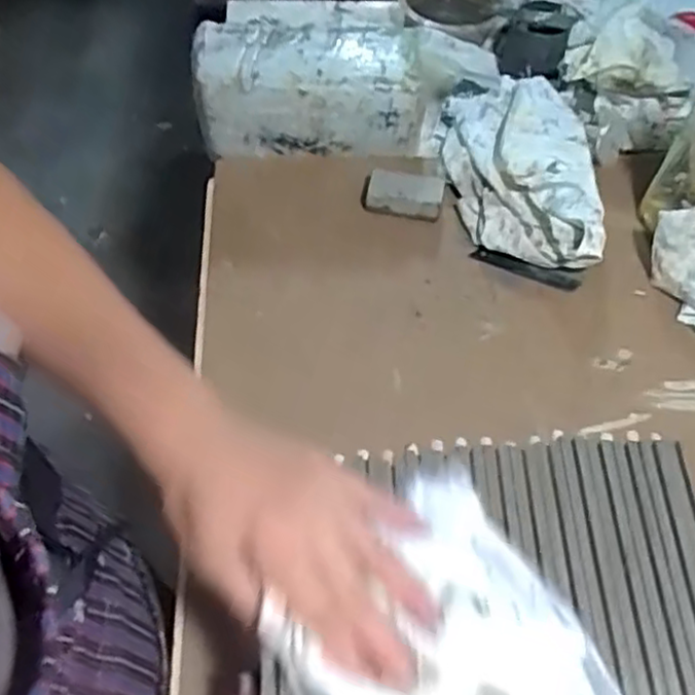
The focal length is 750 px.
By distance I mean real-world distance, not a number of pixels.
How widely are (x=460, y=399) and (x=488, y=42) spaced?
0.52 m

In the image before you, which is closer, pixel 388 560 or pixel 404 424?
pixel 388 560

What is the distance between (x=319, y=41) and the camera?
76.3cm

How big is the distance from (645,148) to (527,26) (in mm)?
197

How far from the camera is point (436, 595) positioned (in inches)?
14.98

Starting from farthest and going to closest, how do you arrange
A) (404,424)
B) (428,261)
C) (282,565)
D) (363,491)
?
(428,261) → (404,424) → (363,491) → (282,565)

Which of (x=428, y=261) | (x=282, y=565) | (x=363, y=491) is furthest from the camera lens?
(x=428, y=261)

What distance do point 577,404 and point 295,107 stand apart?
39.0 centimetres

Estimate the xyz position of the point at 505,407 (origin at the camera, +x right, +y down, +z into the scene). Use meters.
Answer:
(0.127, 0.048, 0.600)

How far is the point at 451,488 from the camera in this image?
406 mm

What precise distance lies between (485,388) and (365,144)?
0.988ft

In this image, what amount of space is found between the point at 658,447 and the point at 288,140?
47.7 centimetres

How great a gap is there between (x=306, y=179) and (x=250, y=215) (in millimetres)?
83

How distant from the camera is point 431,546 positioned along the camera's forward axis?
39.5 centimetres

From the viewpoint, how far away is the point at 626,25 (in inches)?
32.39

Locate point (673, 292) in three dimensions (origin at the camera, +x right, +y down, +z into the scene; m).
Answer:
(0.289, -0.049, 0.659)

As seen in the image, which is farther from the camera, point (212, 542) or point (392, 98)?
point (392, 98)

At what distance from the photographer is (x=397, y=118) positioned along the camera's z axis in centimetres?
74.6

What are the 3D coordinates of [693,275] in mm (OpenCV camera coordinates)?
(299, -63, 643)

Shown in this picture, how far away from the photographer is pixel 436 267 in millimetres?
682

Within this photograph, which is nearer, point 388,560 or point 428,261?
point 388,560

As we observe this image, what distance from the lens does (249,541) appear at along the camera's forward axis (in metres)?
0.36

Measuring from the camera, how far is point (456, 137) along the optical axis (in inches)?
30.65
